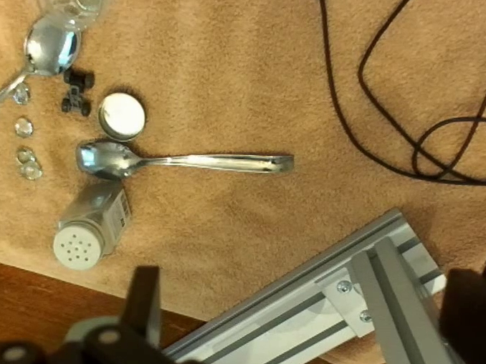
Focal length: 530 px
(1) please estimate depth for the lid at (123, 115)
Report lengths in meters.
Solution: 0.481
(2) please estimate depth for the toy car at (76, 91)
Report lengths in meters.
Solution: 0.465
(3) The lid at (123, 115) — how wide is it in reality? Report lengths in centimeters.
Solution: 4.4
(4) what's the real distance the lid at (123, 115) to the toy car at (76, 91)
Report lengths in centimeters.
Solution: 4.5
